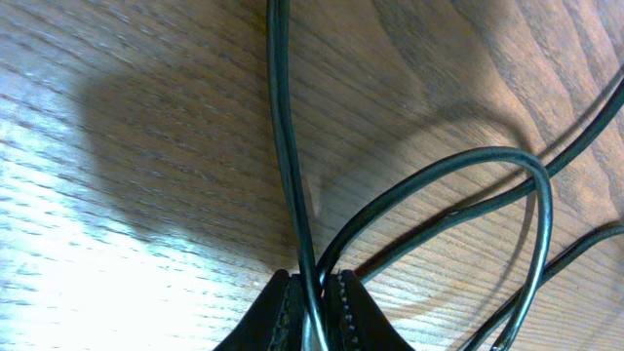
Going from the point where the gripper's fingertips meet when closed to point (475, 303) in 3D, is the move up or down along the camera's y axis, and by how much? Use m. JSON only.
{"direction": "down", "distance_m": 0.028}

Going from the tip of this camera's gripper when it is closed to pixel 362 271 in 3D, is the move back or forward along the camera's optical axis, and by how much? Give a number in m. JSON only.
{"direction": "forward", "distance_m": 0.017}

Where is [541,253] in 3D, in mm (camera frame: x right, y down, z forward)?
(102, 34, 141)

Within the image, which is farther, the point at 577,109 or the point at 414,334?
the point at 414,334

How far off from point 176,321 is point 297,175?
0.059 m

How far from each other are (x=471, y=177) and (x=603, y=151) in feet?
0.237

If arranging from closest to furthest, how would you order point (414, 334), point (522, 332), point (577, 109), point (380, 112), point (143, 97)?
point (143, 97)
point (380, 112)
point (577, 109)
point (414, 334)
point (522, 332)

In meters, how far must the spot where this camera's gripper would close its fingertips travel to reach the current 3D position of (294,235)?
0.017

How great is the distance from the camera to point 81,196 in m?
0.072

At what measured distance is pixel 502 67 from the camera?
0.320ft

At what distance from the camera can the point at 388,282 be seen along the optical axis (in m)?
0.122

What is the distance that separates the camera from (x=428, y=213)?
4.44 inches

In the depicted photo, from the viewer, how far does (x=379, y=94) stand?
0.087 meters

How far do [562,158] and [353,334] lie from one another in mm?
116

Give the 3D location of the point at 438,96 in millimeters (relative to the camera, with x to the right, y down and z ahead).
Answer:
(37, -24, 94)

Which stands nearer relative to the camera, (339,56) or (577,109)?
(339,56)

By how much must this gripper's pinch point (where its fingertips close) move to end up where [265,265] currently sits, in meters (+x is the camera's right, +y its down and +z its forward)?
(-0.014, -0.006, 0.003)

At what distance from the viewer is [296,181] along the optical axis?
0.086 m

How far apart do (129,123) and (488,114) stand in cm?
10.4

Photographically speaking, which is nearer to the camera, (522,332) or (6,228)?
(6,228)

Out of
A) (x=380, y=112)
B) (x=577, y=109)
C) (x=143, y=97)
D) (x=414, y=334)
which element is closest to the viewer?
(x=143, y=97)

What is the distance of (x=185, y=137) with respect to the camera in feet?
0.244

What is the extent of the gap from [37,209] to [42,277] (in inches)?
0.75

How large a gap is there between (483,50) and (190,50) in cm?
8.1

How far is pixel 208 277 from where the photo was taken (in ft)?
0.304

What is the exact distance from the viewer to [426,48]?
3.39 inches

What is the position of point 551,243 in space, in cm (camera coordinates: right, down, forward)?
(11.5, 3.2, 15.2)
